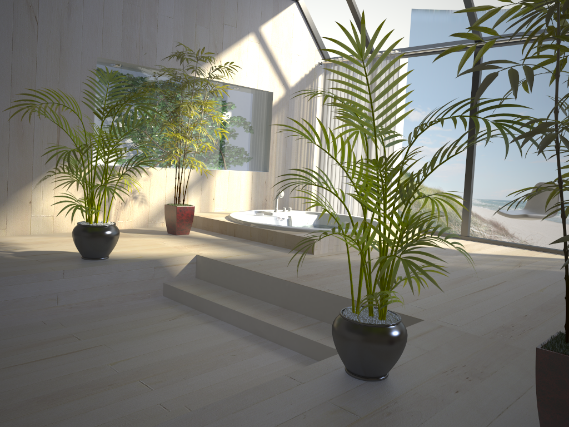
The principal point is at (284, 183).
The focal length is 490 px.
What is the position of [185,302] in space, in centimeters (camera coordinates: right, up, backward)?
(-65, -78, -325)

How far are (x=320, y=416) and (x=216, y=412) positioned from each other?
29 centimetres

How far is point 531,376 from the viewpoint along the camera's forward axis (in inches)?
69.7

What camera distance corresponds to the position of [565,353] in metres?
1.27

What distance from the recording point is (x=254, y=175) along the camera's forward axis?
585cm

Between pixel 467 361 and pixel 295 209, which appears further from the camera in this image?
pixel 295 209

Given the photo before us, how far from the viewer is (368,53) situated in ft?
4.97

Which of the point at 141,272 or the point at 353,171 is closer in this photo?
the point at 353,171

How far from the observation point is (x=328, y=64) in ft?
21.3

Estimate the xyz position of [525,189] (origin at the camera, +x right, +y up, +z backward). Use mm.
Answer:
(684, -15, -1394)

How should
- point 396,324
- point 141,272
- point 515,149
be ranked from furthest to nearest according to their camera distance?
point 515,149
point 141,272
point 396,324

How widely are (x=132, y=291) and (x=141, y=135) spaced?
6.47 ft

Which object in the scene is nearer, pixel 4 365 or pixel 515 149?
pixel 4 365

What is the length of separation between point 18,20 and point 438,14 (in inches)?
523

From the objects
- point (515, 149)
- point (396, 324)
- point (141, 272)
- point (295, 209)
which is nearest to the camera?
point (396, 324)

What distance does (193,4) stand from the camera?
506 centimetres

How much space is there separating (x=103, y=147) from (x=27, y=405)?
5.43ft

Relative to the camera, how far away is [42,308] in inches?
113

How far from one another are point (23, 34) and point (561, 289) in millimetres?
4382

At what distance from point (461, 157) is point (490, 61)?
1436 cm

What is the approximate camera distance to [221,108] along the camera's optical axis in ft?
18.0

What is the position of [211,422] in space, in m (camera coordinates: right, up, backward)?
(-0.20, -0.65, -1.34)

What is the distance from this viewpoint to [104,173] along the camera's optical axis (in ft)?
10.7
